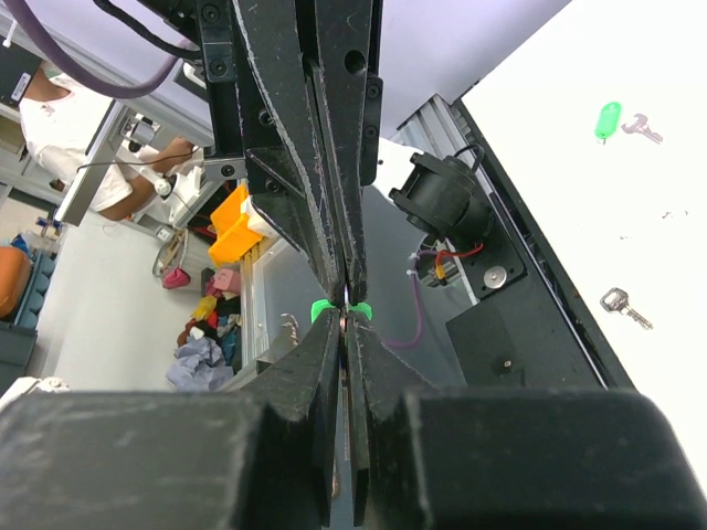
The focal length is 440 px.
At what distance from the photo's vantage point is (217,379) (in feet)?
7.615

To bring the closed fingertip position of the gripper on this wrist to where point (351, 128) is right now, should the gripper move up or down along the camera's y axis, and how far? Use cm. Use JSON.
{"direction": "up", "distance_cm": 6.4}

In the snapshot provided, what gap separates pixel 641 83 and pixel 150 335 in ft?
8.135

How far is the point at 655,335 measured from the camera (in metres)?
0.398

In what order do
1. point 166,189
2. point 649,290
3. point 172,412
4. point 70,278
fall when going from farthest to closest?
point 70,278 > point 166,189 > point 649,290 > point 172,412

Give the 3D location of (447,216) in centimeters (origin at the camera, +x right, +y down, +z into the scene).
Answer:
(10.8, -5.2, 48.8)

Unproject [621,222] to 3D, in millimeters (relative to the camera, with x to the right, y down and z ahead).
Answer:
(286, -43, 456)

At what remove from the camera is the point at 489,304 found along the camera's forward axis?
52.8 cm

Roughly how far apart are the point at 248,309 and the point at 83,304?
5.784ft

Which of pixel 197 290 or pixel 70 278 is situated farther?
pixel 197 290

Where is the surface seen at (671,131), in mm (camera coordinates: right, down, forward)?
(336, -138, 452)

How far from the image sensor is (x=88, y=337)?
7.144 ft

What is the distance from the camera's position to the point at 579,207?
497mm

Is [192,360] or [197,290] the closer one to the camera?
[192,360]

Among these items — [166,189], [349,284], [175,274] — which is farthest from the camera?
[175,274]

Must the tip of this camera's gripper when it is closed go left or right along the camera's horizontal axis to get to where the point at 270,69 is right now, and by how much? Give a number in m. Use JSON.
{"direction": "left", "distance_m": 0.024}

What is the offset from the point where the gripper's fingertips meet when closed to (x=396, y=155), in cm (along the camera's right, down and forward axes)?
(5.4, -14.2, 34.4)

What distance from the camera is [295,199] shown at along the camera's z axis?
0.175 m

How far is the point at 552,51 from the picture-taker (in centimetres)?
60.7

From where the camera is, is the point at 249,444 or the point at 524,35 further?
the point at 524,35

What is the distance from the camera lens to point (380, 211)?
750 millimetres

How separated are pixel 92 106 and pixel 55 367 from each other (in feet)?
4.182

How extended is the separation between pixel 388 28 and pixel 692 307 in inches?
21.17

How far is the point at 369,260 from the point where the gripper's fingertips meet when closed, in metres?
0.573

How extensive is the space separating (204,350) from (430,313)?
6.569ft

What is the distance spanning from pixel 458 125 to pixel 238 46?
0.601 m

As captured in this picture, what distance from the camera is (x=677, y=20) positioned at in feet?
1.615
